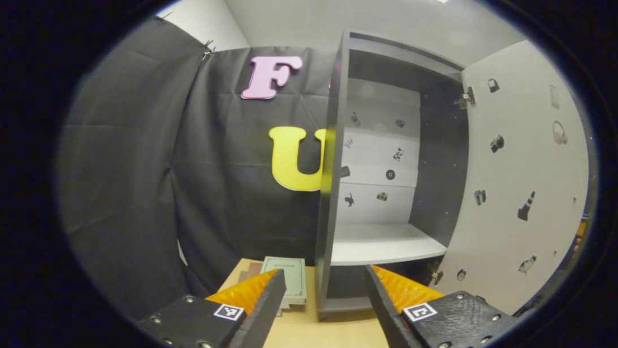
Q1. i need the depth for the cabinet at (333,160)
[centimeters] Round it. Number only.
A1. 35

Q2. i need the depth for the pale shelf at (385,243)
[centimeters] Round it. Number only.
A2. 47

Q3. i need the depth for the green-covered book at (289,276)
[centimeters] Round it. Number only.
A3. 59

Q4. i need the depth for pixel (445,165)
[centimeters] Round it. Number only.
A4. 47

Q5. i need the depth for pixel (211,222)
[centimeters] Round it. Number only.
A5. 82

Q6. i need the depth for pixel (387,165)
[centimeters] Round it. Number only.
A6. 65

